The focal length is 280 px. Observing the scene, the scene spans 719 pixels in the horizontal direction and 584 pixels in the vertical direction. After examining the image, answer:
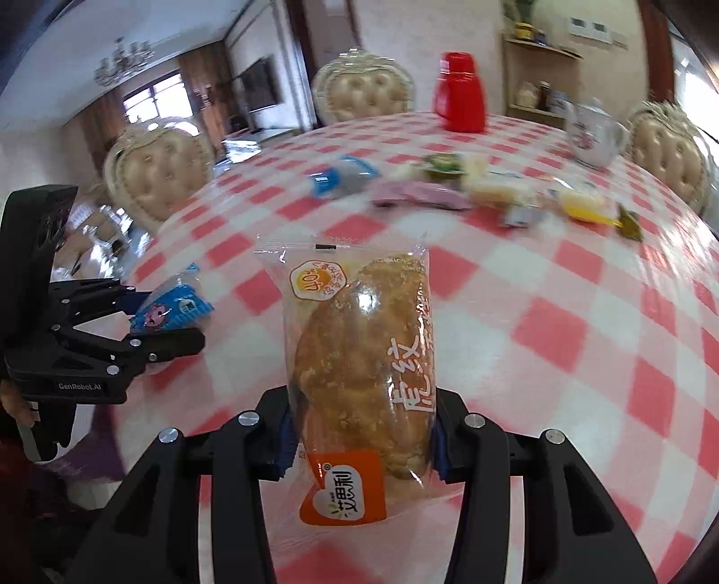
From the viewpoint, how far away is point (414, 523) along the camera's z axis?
0.345 ft

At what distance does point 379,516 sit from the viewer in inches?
2.76

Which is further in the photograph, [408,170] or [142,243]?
[142,243]

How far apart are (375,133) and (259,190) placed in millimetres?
393

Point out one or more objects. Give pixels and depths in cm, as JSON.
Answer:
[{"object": "wrapped golden bread bun", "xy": [364, 350], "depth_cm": 8.9}, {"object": "blue bag", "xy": [173, 307], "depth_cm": 14.3}]

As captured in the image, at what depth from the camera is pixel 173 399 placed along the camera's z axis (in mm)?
174

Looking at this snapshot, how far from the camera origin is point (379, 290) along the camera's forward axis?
0.317 ft

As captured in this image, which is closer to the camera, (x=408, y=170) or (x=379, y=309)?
(x=379, y=309)

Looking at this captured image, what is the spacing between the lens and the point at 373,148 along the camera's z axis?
53.4 cm

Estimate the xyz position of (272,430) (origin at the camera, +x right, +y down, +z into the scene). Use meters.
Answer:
(-0.028, 0.041, 0.077)

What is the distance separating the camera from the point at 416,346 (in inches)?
3.58

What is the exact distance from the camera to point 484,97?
0.53 meters

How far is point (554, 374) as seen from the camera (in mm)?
147

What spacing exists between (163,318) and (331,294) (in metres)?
0.12

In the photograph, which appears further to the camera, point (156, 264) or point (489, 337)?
point (156, 264)

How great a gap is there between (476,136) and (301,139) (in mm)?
503

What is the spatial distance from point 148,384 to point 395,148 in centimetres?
57.7

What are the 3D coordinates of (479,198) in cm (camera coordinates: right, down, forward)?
(13.7, -11.5, 28.2)
